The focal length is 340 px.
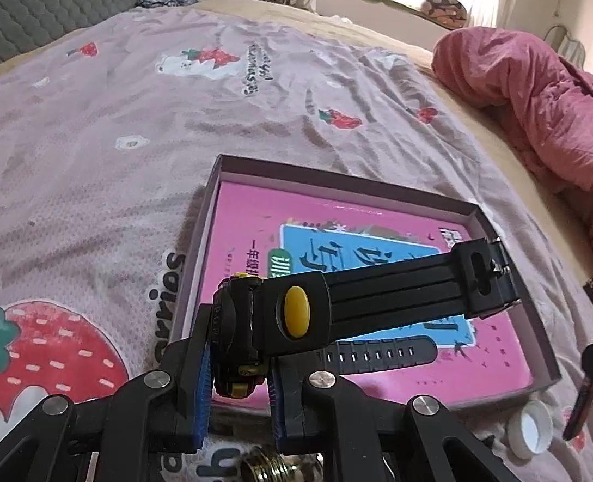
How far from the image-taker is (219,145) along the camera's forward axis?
33.5cm

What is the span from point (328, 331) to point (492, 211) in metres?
0.42

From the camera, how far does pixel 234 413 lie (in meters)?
0.14

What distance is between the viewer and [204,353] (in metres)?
0.09

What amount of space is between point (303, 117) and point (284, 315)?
39.5 centimetres

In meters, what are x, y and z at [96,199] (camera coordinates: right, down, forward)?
(-0.156, -0.032, 0.229)

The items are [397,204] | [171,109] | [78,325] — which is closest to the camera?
[78,325]

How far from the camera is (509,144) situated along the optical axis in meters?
0.73

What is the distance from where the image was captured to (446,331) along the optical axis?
0.771 feet

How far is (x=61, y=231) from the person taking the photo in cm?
19.8

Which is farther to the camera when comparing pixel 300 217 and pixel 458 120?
pixel 458 120

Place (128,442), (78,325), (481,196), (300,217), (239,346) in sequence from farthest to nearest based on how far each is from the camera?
1. (481,196)
2. (300,217)
3. (78,325)
4. (239,346)
5. (128,442)

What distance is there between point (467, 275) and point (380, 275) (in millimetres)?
27

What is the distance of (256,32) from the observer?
2.303ft

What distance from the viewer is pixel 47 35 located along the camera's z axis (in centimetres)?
45.4

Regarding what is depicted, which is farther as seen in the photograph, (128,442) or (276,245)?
(276,245)

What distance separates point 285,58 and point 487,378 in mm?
631

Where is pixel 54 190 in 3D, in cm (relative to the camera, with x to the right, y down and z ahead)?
(-19.4, -4.0, 21.9)

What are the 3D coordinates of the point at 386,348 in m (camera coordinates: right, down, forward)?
(0.048, 0.055, 0.164)

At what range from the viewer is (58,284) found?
174mm

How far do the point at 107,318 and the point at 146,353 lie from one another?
3.3cm

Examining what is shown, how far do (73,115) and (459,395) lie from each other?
17.79 inches

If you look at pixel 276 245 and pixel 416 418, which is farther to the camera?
pixel 276 245
